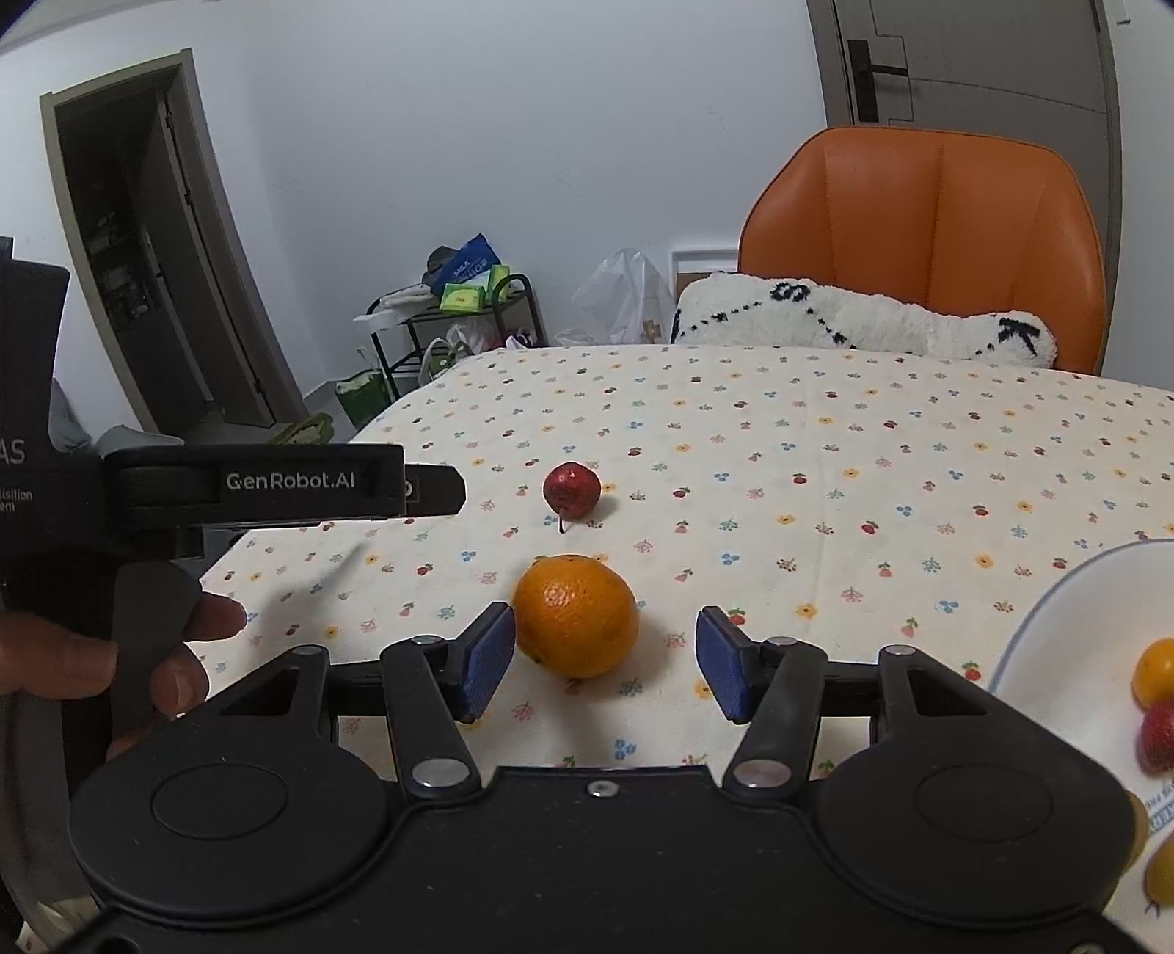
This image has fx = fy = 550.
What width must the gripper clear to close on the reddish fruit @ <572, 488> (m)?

~0.025 metres.

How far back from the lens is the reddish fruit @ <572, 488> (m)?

~0.245 metres.

